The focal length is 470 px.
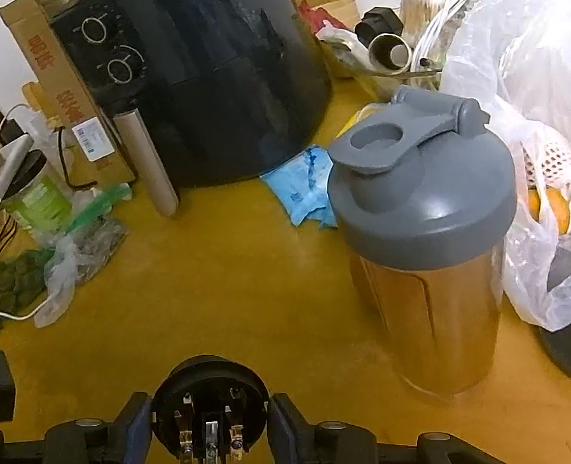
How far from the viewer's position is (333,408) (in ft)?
1.08

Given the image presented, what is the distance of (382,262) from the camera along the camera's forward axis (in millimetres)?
208

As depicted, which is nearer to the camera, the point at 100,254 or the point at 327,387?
the point at 327,387

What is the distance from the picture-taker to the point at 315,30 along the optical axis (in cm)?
51.7

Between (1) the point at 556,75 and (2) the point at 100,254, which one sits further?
(2) the point at 100,254

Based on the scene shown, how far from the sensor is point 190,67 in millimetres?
476

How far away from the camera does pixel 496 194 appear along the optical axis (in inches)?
7.39

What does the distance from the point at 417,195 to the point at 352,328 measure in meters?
0.20

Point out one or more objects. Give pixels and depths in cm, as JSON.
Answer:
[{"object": "black connector plug", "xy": [210, 421], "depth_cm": 11.8}]

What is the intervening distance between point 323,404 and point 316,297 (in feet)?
0.34

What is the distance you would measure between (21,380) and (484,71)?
543mm

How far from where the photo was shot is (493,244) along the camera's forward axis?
0.642 ft

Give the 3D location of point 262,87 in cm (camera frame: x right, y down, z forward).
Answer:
(-2.1, -16.1, 51.5)

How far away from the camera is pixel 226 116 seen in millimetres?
516

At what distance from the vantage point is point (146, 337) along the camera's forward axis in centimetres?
44.3

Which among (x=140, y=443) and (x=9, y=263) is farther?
(x=9, y=263)

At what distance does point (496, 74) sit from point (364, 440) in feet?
1.09

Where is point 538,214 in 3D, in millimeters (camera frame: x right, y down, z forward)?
(193, -19, 327)
